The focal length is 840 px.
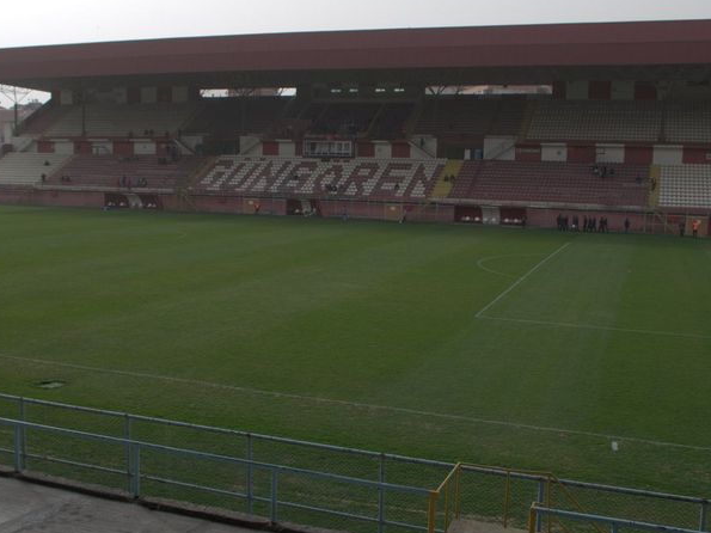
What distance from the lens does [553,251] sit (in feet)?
143

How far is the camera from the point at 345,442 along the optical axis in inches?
584

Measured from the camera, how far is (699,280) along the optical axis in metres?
34.6

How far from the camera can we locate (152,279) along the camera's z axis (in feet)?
104

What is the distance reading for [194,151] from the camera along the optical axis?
76.0 m

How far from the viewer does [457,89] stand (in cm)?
7741

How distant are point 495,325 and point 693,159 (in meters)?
43.7

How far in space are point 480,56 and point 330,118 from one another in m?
20.0

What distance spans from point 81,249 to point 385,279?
16.3 meters

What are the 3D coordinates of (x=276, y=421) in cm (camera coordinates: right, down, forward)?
(-150, 294, 1581)

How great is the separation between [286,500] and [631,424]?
7383 millimetres

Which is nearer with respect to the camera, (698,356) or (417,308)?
(698,356)

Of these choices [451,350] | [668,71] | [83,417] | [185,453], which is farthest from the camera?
[668,71]

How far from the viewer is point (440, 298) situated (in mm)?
28873

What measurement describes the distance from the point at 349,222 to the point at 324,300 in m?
31.7

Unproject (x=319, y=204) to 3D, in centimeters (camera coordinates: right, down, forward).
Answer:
(-283, -481, 6563)

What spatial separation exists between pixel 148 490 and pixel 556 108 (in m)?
62.4

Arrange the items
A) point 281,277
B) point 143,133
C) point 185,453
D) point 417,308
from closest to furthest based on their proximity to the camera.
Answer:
point 185,453 → point 417,308 → point 281,277 → point 143,133

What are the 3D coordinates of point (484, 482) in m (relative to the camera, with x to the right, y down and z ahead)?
(2.01, 3.37, 13.09)

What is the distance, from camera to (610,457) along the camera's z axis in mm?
14499

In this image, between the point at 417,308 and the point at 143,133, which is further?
the point at 143,133

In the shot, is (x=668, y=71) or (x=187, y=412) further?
(x=668, y=71)

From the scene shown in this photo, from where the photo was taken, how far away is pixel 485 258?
131 ft
